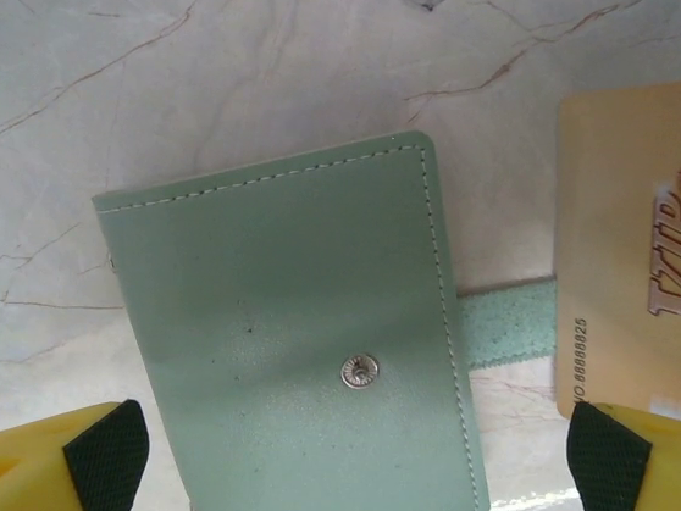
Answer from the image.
(1) which one is more distant pixel x=500, y=390 or pixel x=605, y=242
Solution: Pixel x=500, y=390
(2) which one is more distant pixel x=16, y=399 or pixel x=638, y=114
Solution: Pixel x=16, y=399
(3) What is the distance between the camera and pixel x=106, y=331?
Solution: ~12.8 centimeters
(4) Depth to pixel x=591, y=323, please.
Solution: ~11.9 centimeters
(5) In this picture, how far from the camera is pixel x=458, y=179?
Solution: ~11.7 centimeters
